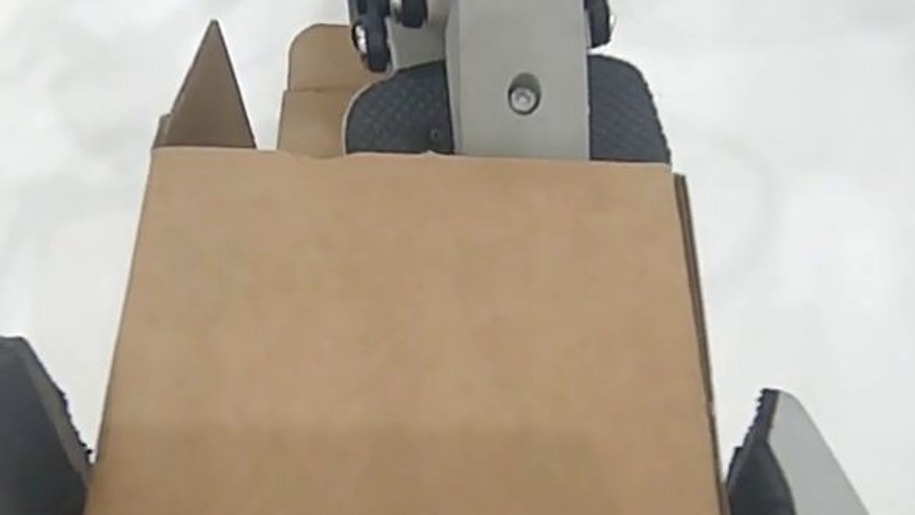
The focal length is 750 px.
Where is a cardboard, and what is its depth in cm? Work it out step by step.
Location: (411, 467)
Edge pixels: (112, 365), (710, 390)
Size in the image = sqrt((710 - 112)^2 + (390 - 365)^2) = 599 px
True size: about 8.1 cm
Distance from the camera = focal length * true size / size in the image = 750 * 8.1 / 599 = 10.1 cm
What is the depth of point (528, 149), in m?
0.117
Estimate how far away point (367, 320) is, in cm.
10.3
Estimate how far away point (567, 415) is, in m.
0.098
